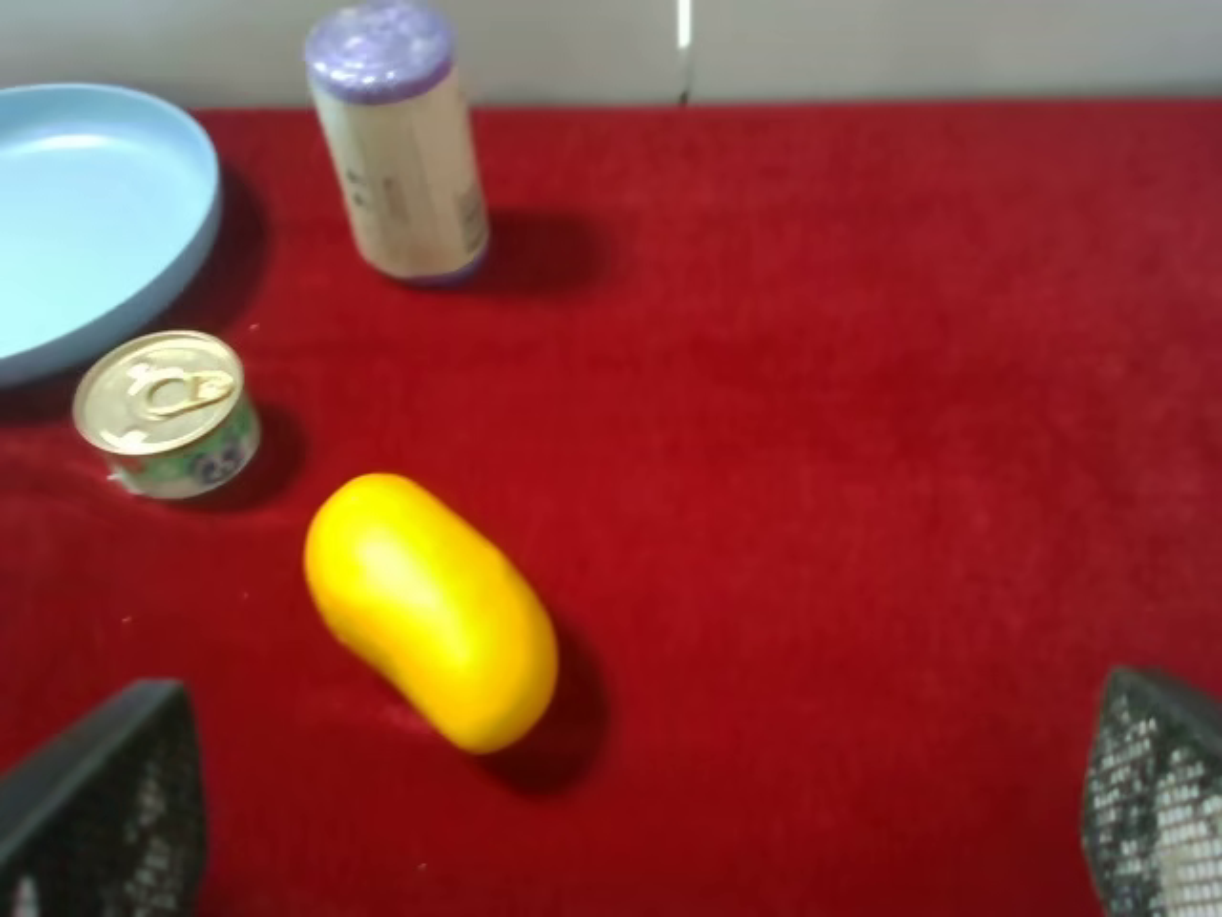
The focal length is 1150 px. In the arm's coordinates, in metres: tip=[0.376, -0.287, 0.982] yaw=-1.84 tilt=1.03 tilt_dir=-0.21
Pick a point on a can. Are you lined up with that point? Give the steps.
Can: at (163, 409)
Where the gripper would land if lowered vertically: below the image
Error right in the image ≈ -0.203 m
Error up in the image ≈ 0.248 m
Image right, in the arm's axes = (cos(yaw), sin(yaw)) = (cos(-1.84), sin(-1.84)) = (-0.266, -0.964)
Image up, in the arm's axes = (-sin(yaw), cos(yaw)) = (0.964, -0.266)
Move = error right × image right + error up × image up = -0.203 × (-0.266, -0.964) + 0.248 × (0.964, -0.266) = (0.293, 0.130) m
Goal = tip + move = (0.376, -0.287) + (0.293, 0.130) = (0.669, -0.157) m
Distance to move = √(0.293² + 0.130²) = 0.321 m
Lined up (within 0.02 m)? 0.321 ≥ 0.02, so no
